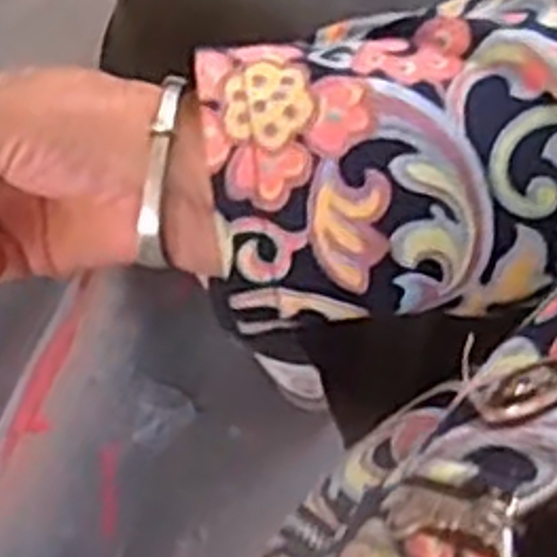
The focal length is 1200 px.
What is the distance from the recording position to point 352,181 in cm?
39.1

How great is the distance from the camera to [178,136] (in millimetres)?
398

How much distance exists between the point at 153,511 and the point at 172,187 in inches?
19.99

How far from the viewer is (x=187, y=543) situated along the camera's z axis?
0.850 meters

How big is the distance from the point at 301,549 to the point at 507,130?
0.150 meters

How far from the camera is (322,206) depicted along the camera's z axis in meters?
0.388

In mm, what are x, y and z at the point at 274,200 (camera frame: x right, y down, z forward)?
(-1, -25, 387)

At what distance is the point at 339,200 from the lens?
0.388 m

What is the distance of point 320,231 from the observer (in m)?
0.388

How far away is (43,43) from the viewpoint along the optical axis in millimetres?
772

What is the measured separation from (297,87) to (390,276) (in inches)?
2.73

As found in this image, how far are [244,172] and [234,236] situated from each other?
0.021 metres

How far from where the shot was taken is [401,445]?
0.398 m

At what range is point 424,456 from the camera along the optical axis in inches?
10.65

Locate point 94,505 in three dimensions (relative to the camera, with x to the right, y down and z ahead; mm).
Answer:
(-132, 162, 864)

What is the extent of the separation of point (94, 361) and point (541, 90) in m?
0.562

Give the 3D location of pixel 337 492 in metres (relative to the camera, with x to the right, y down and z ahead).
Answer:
(0.019, 0.070, 0.395)

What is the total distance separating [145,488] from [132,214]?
498mm
